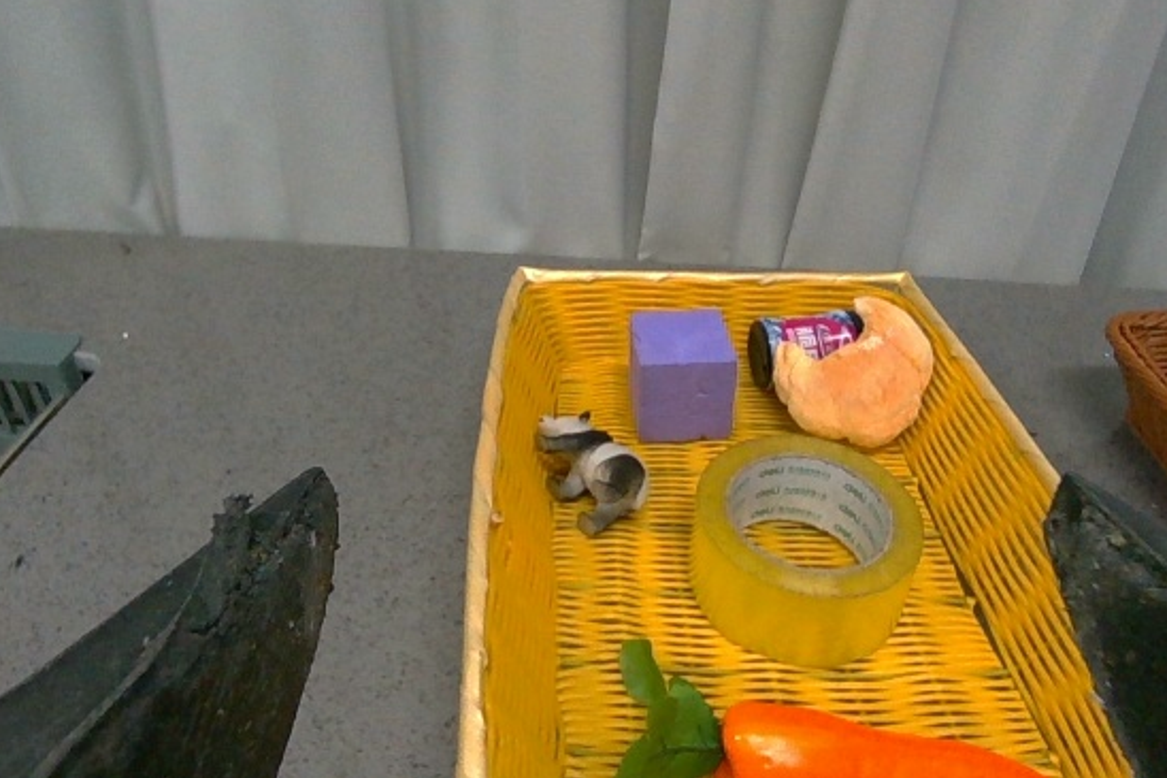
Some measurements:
Does the tape stay within the width that fits between gripper fingers opened to 4.8 cm? Return a boolean.
false
For horizontal centring in the photo, must the basket @ (978, 663) travel left or right?
left
Which way does the tape need to move, left or right, to be horizontally centred in the photo?
left
